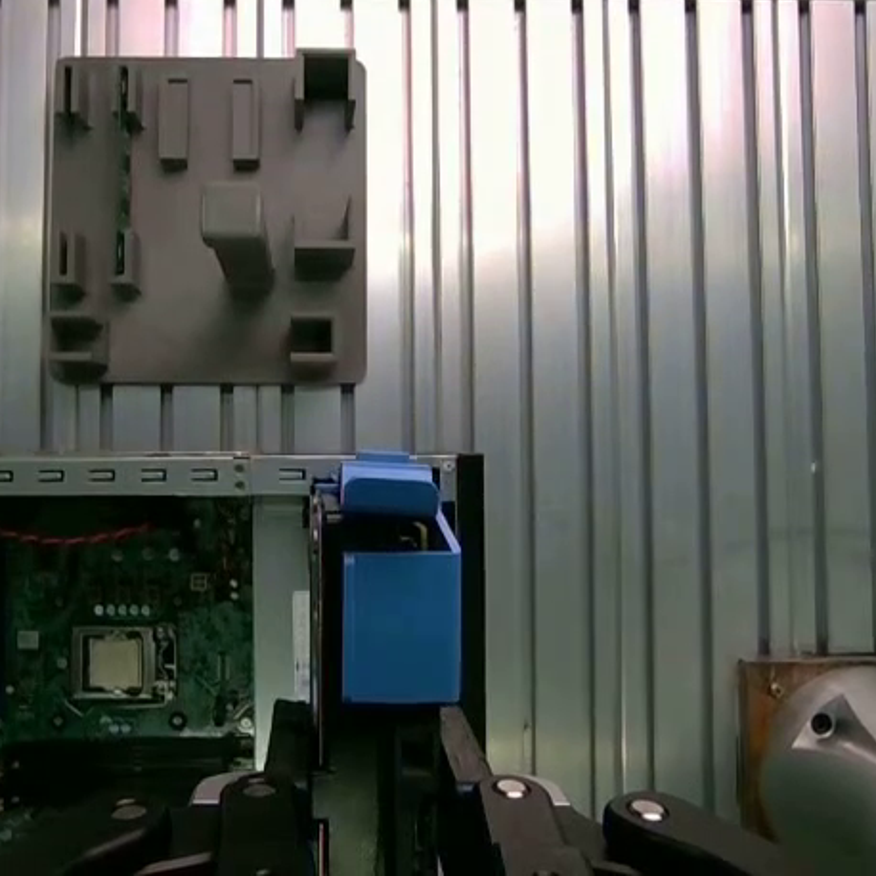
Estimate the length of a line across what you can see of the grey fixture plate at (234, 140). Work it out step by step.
True size ≈ 21.5 cm
Edges: (206, 60), (206, 383)
Size in the image = 383 - 60 = 323 px
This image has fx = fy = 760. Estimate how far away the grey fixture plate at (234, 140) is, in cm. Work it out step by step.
Depth = focal length * true size / size in the image = 760 * 21.5 / 323 = 50.6 cm
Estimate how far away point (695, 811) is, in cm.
10.2
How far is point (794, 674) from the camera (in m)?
0.490
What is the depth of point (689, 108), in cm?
51.8
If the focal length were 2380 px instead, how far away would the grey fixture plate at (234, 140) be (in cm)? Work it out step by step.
Depth = focal length * true size / size in the image = 2380 * 21.5 / 323 = 158.4 cm
